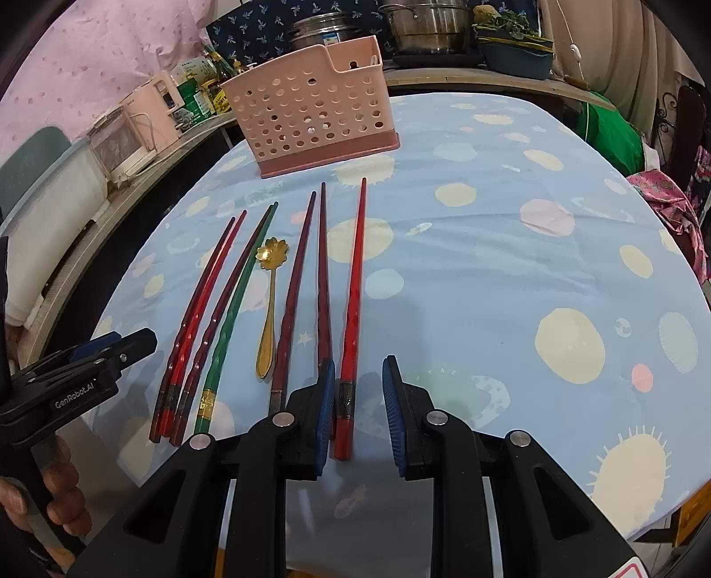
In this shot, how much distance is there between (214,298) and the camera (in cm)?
20.4

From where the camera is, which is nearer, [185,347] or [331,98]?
[185,347]

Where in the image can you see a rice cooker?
[426, 26]

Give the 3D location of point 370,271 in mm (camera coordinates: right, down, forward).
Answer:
(9, -17, 179)

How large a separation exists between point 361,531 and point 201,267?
250mm

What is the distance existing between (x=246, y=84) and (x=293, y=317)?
0.268 metres

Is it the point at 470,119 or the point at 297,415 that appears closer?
the point at 297,415

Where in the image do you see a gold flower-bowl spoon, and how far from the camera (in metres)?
(269, 306), 0.183 metres

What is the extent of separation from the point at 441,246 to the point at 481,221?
0.041 m

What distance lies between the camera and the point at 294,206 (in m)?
0.255

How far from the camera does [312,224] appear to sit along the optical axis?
228mm

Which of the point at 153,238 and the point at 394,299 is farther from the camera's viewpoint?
the point at 153,238

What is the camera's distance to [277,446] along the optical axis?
66mm

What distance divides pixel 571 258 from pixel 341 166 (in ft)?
0.797

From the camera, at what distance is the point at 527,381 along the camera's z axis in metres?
0.112

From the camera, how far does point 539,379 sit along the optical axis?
11.0cm

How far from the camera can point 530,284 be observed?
0.142 metres

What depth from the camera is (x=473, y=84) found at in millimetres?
451

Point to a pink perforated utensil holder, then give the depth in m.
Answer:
(310, 119), 0.257 m

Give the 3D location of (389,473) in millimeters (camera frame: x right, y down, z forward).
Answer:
(14, 78, 104)
